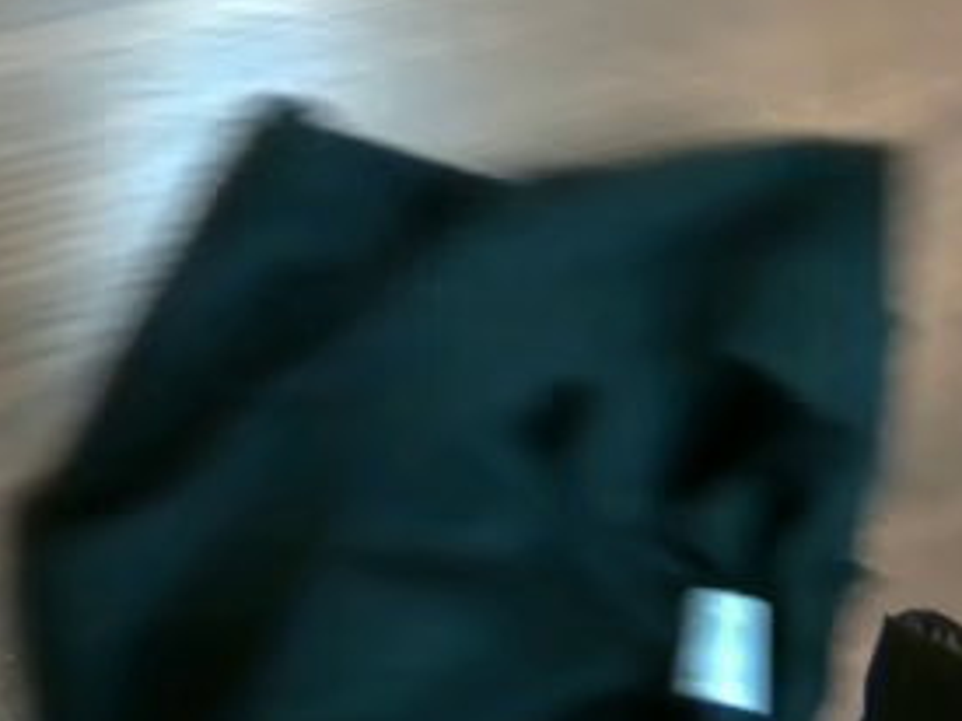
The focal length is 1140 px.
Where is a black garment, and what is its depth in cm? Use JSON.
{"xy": [487, 411], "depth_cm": 26.5}
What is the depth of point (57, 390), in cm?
28.8
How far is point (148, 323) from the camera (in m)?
0.293
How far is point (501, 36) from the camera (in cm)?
31.2
